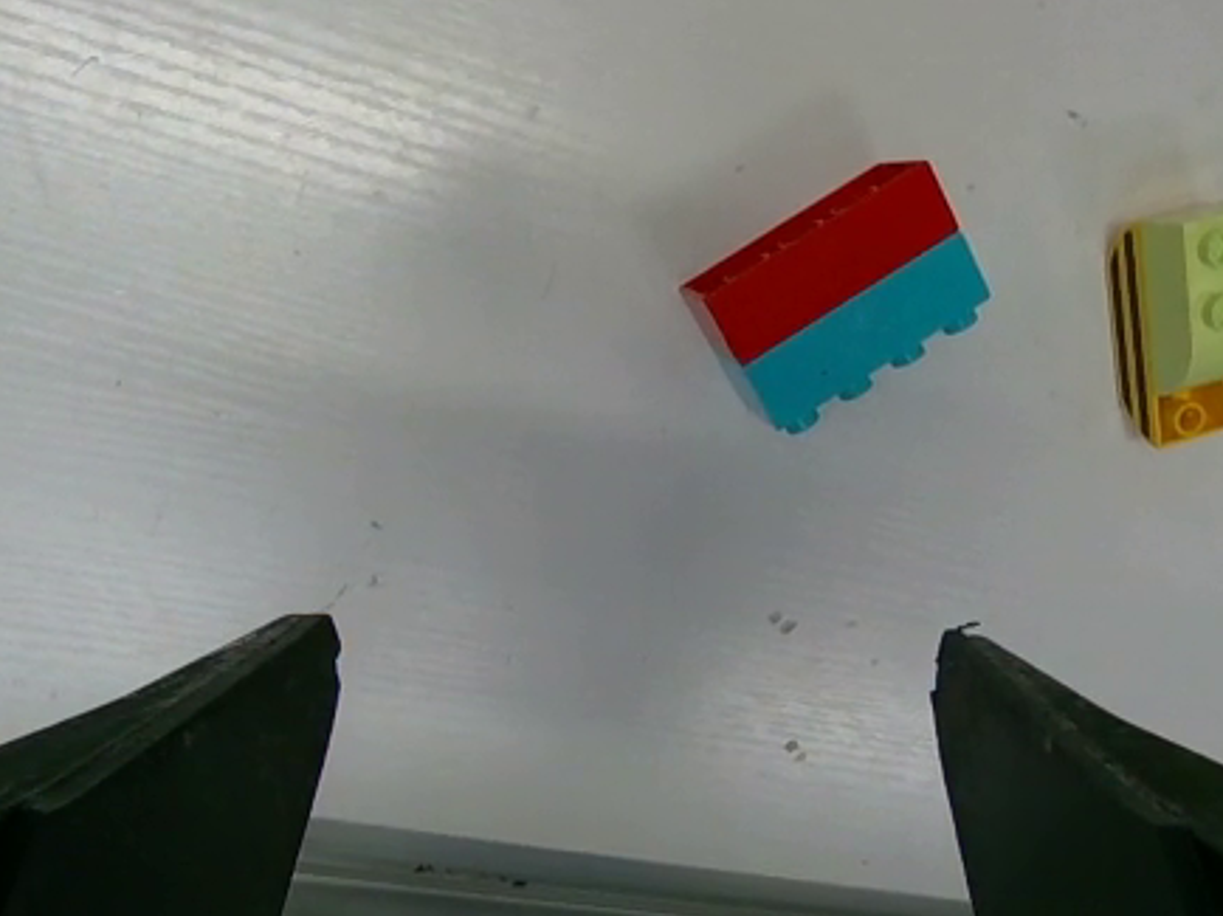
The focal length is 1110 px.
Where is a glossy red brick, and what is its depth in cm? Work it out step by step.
Position in the image: (883, 218)
Edge pixels: (709, 327), (939, 186)
Size in pixels = sqrt((939 - 709)^2 + (327 - 186)^2) = 270 px
Real size: about 6.5 cm
Depth = focal length * real size / size in pixels = 1110 * 6.5 / 270 = 26.7 cm
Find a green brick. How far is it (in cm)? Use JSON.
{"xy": [1221, 263], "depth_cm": 27.5}
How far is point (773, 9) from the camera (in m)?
0.276
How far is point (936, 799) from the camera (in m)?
0.351
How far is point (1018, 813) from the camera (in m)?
0.112
